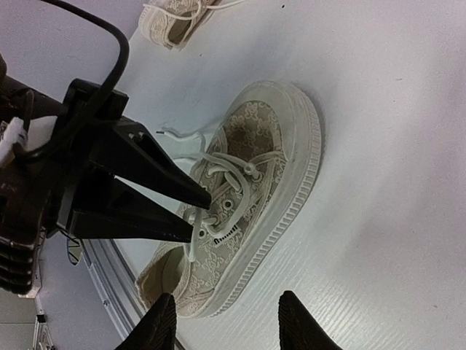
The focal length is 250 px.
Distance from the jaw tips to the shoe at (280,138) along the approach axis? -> roughly 0.12m
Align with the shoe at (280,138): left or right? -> right
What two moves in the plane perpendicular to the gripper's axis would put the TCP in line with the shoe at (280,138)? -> right: 0.04m; up: 0.03m
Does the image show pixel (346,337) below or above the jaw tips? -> below
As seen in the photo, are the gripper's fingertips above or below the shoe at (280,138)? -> below
